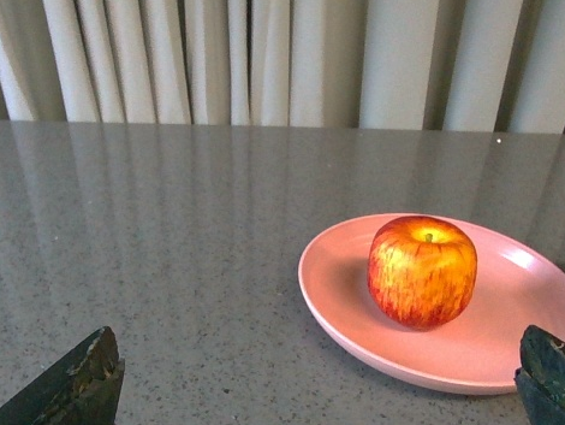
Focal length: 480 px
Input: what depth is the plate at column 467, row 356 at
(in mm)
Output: 306mm
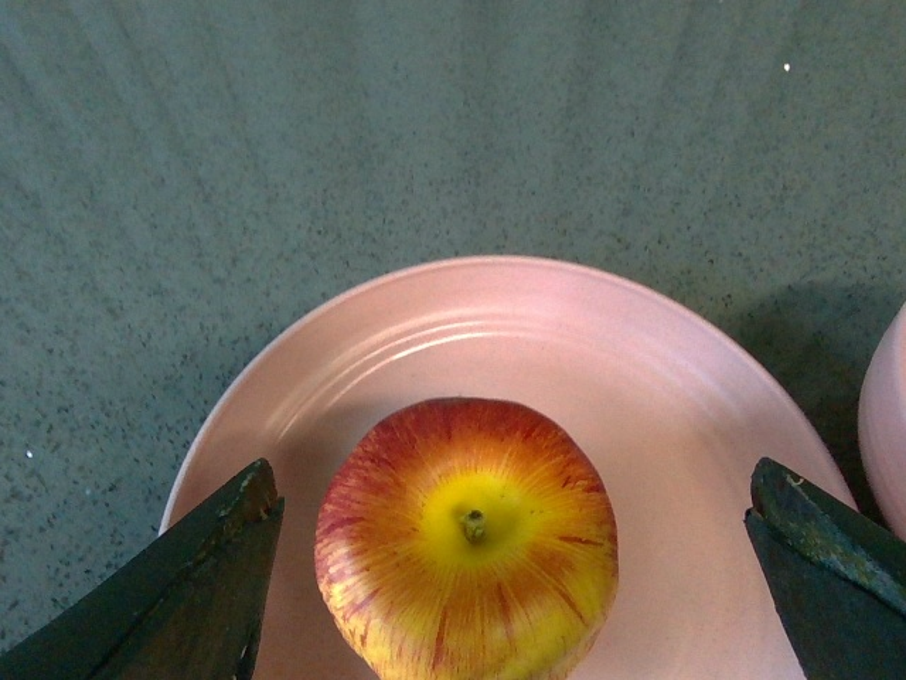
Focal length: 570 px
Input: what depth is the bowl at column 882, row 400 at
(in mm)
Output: 155mm
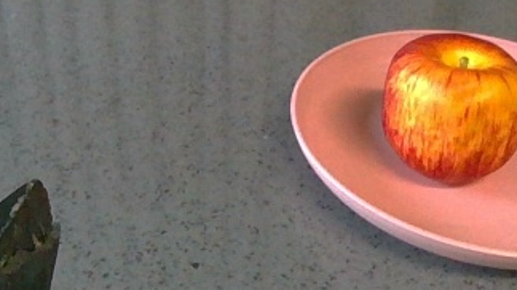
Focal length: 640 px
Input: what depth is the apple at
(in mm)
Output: 290mm
